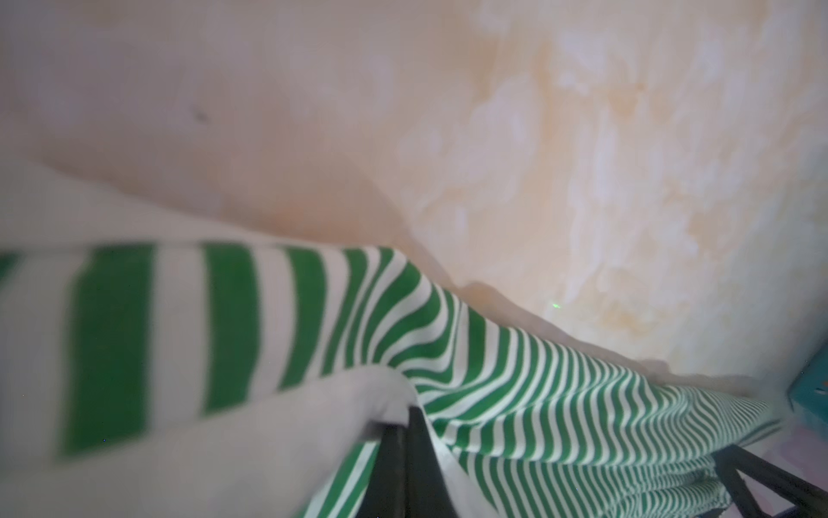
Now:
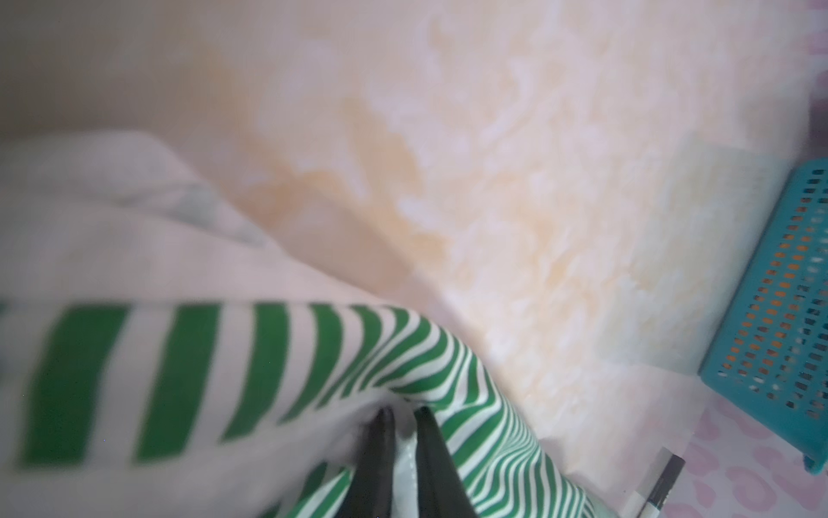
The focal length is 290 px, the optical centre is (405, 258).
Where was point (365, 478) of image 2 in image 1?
on the gripper
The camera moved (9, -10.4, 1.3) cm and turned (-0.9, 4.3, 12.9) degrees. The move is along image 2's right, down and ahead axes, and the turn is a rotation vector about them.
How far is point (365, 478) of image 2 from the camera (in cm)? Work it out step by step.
Match in image 1: it moves with the camera, so can't triangulate
Depth ~ 6.5 cm
